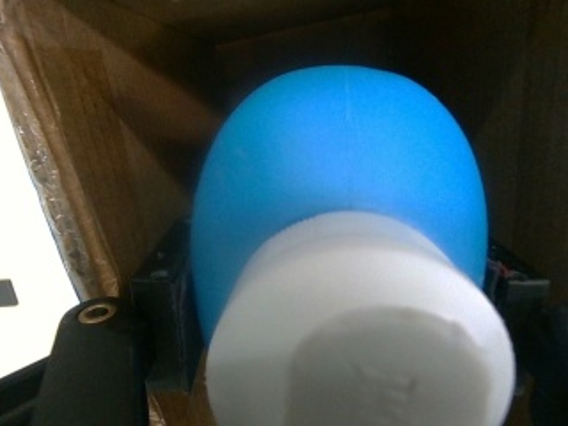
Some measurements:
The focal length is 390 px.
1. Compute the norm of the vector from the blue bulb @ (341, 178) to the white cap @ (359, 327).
Approx. 3.1 centimeters.
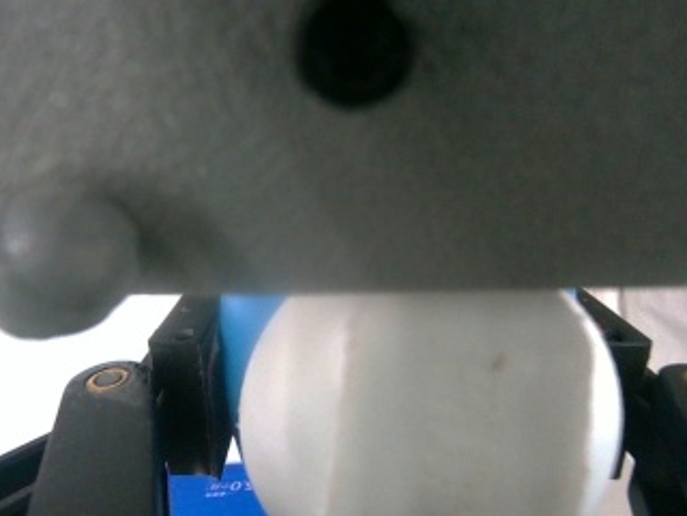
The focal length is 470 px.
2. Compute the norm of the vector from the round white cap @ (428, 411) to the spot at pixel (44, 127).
Approx. 5.2 centimeters.
